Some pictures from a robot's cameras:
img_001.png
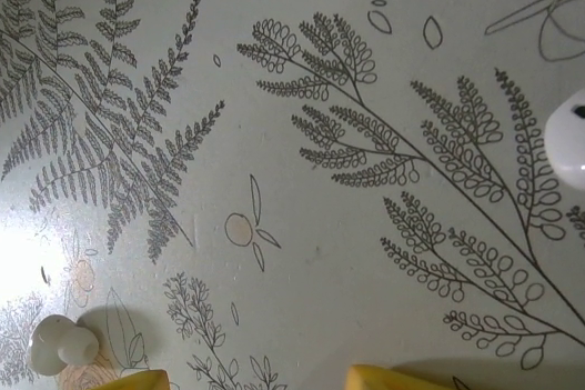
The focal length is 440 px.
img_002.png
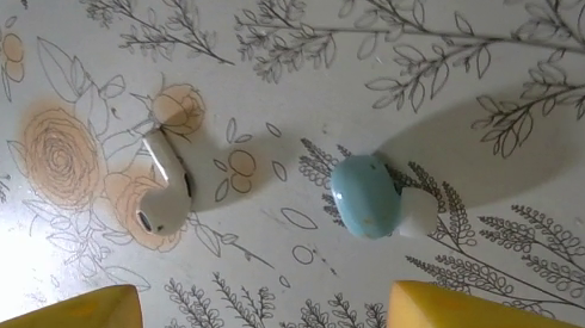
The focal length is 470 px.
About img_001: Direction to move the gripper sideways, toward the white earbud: right.
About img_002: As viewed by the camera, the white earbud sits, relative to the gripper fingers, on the left.
